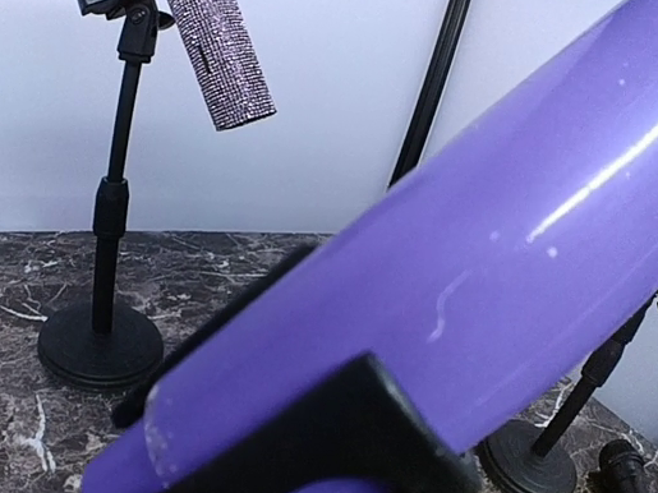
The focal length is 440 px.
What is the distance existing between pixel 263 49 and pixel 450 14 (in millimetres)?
419

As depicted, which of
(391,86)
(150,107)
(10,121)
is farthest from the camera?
(391,86)

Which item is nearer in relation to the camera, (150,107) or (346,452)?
(346,452)

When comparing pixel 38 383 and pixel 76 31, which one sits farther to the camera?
pixel 76 31

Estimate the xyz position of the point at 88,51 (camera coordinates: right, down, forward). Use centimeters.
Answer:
(-28.7, -24.4, 44.4)

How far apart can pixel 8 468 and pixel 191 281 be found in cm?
30.8

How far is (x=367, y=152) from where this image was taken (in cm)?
80.7

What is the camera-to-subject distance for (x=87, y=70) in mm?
454

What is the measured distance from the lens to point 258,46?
58.4 centimetres

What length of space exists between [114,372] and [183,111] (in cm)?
38.9

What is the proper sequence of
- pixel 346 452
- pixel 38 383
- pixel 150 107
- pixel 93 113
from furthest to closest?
pixel 150 107, pixel 93 113, pixel 38 383, pixel 346 452

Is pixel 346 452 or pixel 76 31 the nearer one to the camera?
pixel 346 452

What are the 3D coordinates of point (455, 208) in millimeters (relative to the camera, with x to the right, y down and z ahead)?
(13, -4, 45)

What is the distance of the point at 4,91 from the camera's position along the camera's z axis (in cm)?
39.7

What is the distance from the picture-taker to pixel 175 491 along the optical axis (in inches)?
1.70

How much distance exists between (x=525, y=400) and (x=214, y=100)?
23.0 cm

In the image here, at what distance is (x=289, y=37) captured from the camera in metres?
0.61

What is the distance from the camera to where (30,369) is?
0.898ft

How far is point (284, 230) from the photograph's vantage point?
0.76 metres

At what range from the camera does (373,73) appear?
0.73 m

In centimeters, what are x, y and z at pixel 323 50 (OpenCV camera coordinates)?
(-0.3, -31.2, 65.3)

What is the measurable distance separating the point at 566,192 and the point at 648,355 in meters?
0.68

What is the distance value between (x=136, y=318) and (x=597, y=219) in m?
0.38
